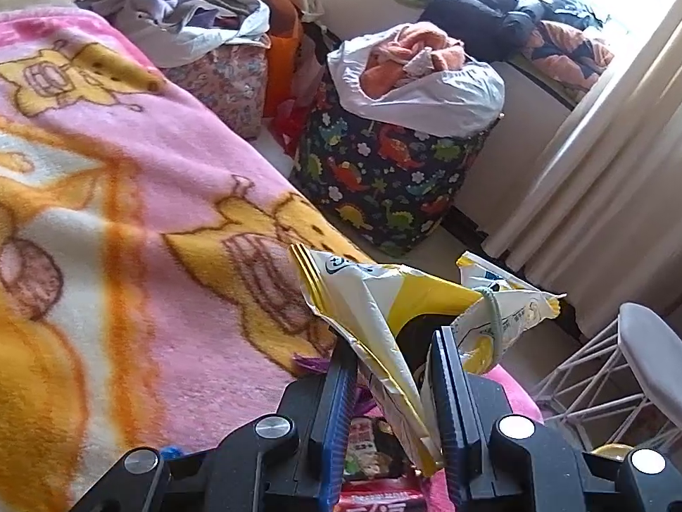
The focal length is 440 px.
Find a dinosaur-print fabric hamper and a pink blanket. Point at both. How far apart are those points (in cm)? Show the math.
Dinosaur-print fabric hamper: at (390, 182), depth ≈ 117.4 cm
Pink blanket: at (62, 277), depth ≈ 23.2 cm
Offset in the image plane ≈ 29.4 cm
Depth offset = 117.4 - 23.2 = 94.2 cm
Total distance = √(offset in the image plane² + depth offset²) = √(29.4² + 94.2²) = 98.7 cm
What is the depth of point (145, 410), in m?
0.205
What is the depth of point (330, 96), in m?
1.165
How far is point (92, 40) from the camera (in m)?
0.460
